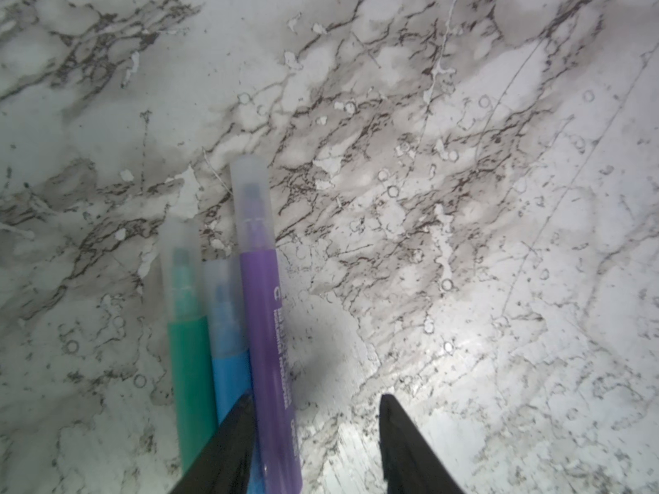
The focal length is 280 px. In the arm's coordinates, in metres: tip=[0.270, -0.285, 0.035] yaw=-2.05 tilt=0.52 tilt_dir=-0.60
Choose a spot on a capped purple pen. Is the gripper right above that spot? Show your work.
Capped purple pen: at (269, 341)
Where the gripper would land: (309, 375)
Offset right in the image ≈ -0.016 m
Offset up in the image ≈ 0.016 m
Image right, in the arm's axes = (cos(yaw), sin(yaw)) = (cos(-2.05), sin(-2.05)) = (-0.461, -0.887)
Image up, in the arm's axes = (-sin(yaw), cos(yaw)) = (0.887, -0.461)
Move = offset right × image right + offset up × image up = -0.016 × (-0.461, -0.887) + 0.016 × (0.887, -0.461) = (0.022, 0.007) m
New position = tip + move = (0.270, -0.285) + (0.022, 0.007) = (0.292, -0.278) m
Length of the move = √(0.022² + 0.007²) = 0.023 m
Lined up (within 0.02 m)? 0.023 ≥ 0.02, so no
